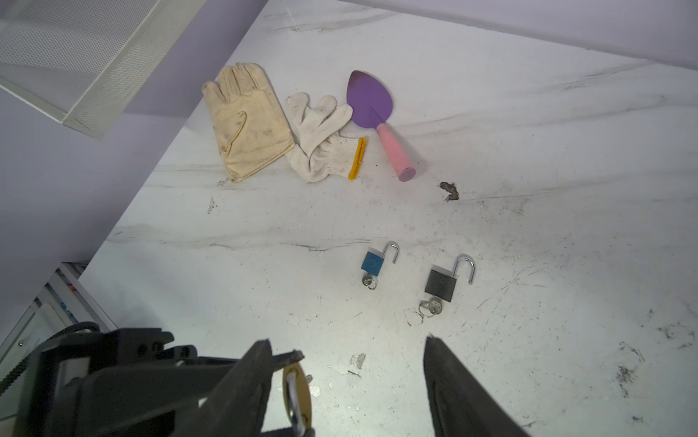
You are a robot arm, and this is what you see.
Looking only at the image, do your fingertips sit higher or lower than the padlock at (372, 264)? lower
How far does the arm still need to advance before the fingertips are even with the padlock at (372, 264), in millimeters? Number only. 205
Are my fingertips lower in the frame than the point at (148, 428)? no
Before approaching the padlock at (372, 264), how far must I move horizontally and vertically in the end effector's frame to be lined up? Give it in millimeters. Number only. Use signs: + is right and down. (40, 123)
